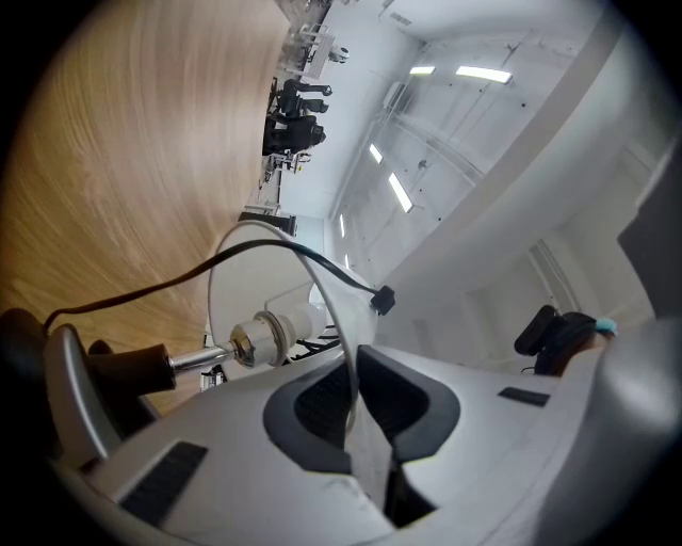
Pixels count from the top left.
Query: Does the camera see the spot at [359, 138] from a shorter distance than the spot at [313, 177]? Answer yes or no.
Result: Yes.
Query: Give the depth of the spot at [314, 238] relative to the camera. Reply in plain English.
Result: Roughly 6.25 m from the viewpoint.
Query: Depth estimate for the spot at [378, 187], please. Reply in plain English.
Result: It's roughly 4.94 m from the lens.
